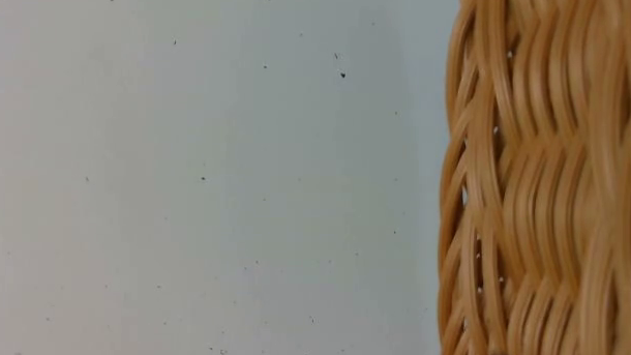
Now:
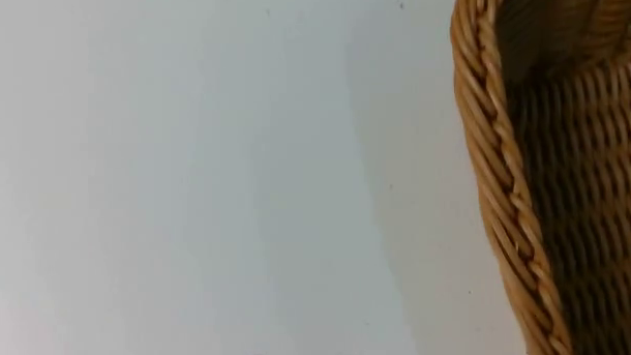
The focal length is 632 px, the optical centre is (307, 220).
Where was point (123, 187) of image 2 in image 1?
out of view
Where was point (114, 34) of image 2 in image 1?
out of view
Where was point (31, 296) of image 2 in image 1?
out of view
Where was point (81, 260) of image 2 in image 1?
out of view
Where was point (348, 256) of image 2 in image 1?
[29, 256]
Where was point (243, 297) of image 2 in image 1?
out of view
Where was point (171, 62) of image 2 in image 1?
out of view
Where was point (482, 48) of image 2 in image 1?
moved
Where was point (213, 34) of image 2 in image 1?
out of view
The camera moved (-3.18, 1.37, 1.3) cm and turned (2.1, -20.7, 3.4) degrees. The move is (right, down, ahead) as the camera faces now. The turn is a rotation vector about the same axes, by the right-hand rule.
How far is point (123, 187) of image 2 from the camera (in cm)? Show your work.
Same point in image 1: out of view, so can't triangulate
Depth ≈ 28.1 cm
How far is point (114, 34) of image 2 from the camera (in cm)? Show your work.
Same point in image 1: out of view, so can't triangulate
Depth ≈ 28.7 cm
